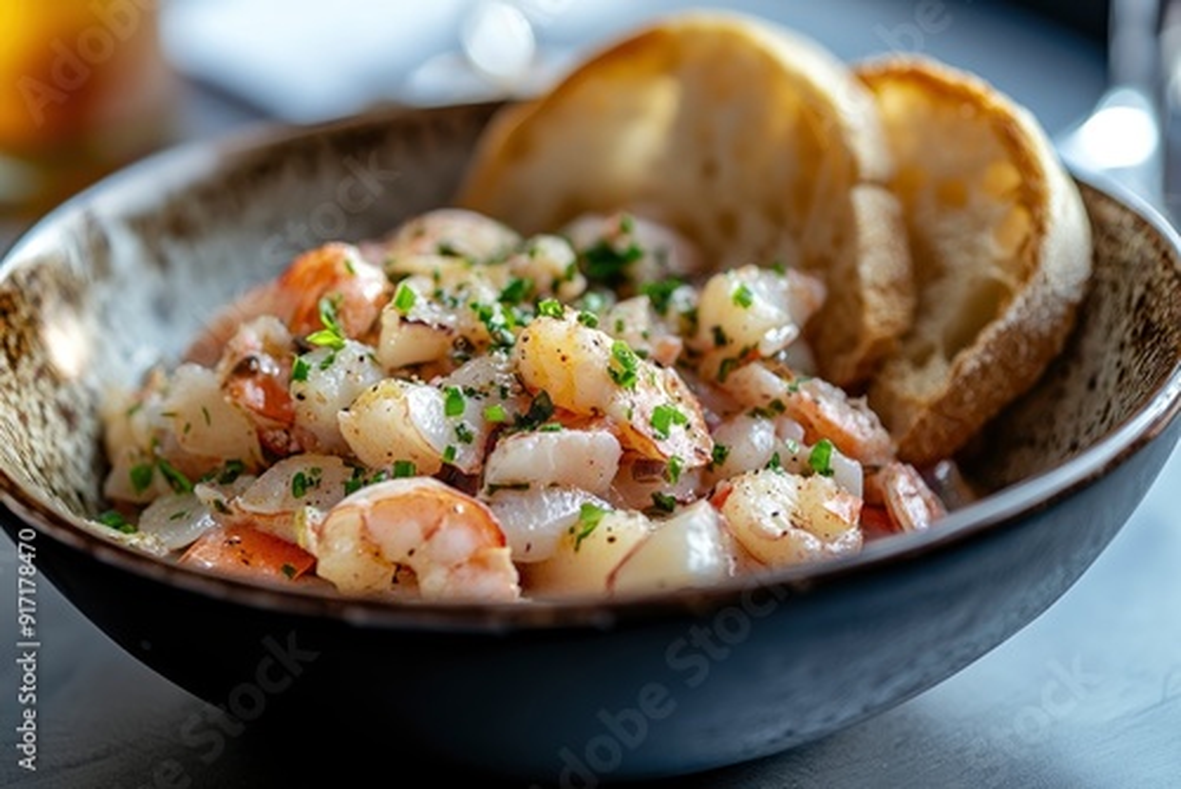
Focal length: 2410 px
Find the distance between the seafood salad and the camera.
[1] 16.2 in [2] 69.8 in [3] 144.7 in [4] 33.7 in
1
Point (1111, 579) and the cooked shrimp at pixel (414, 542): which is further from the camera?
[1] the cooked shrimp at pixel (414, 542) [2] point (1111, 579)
2
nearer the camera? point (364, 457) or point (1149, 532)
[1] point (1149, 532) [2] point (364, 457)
2
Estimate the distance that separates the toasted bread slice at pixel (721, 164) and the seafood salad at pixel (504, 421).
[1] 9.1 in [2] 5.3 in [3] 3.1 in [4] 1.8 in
2
